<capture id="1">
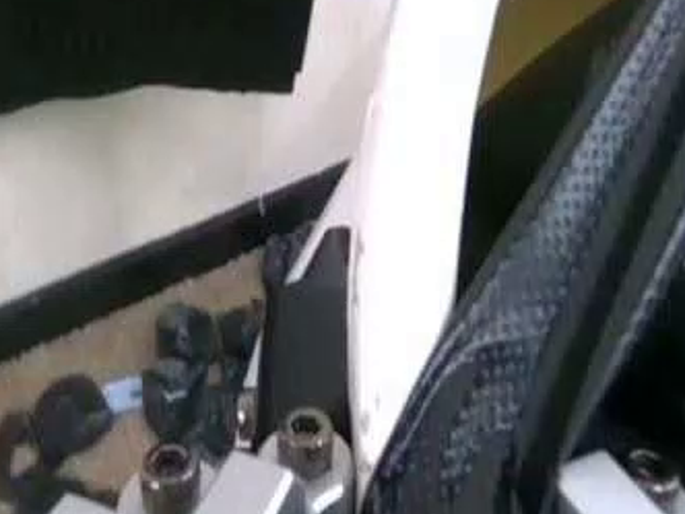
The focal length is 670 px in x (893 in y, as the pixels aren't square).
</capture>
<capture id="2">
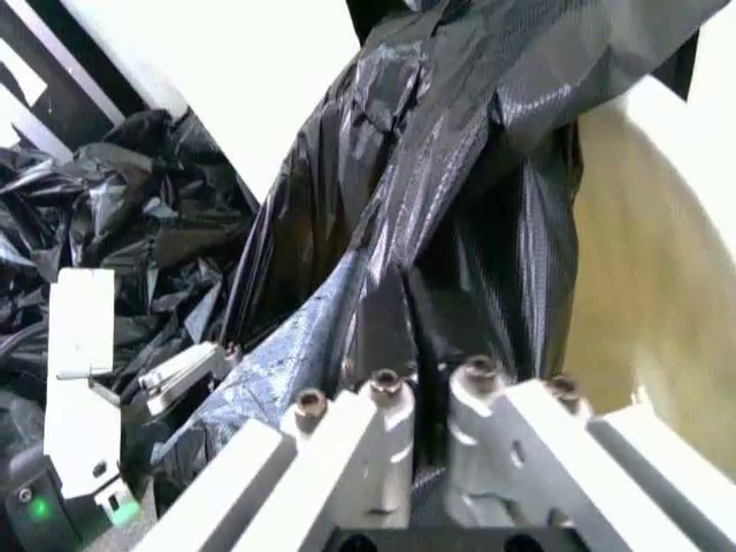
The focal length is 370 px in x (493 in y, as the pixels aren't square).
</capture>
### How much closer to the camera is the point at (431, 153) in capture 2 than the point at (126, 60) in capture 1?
317 millimeters

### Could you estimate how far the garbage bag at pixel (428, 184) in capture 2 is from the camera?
126 millimeters

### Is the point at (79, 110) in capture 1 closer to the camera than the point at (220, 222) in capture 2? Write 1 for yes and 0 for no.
1

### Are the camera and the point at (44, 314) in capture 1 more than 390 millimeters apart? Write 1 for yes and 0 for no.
1

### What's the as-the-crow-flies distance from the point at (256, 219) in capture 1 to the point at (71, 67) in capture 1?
277 millimeters

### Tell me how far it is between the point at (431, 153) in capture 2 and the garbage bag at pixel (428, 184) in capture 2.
9 millimeters

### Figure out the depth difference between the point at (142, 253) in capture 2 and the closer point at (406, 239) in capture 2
578 millimeters

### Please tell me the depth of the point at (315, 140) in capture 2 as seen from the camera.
206 millimeters

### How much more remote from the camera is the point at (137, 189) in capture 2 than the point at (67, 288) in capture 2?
477 millimeters

